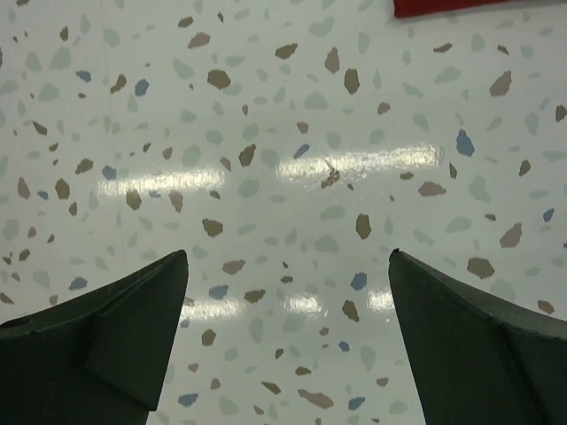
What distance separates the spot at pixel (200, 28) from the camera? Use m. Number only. 0.298
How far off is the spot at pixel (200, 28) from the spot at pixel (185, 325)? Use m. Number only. 0.259
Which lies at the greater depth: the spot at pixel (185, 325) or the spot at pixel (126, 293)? spot at pixel (185, 325)
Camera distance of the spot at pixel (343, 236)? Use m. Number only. 0.289
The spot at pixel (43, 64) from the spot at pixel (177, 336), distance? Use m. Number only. 0.279
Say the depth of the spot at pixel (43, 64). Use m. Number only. 0.317
